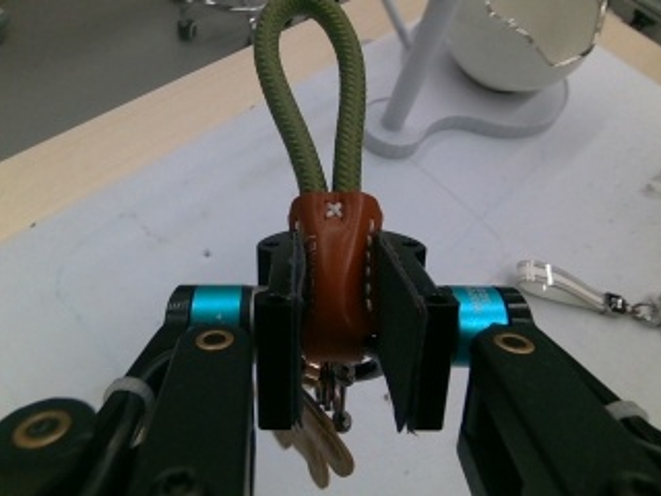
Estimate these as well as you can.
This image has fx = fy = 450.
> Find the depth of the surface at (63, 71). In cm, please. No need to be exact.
roughly 118 cm
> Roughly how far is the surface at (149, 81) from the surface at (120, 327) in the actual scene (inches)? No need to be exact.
roughly 45 in
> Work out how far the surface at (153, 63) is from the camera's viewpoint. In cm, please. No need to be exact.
roughly 126 cm
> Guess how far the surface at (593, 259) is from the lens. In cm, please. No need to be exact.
roughly 38 cm
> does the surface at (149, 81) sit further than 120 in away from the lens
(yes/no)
no
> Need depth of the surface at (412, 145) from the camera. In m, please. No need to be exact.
roughly 0.39 m
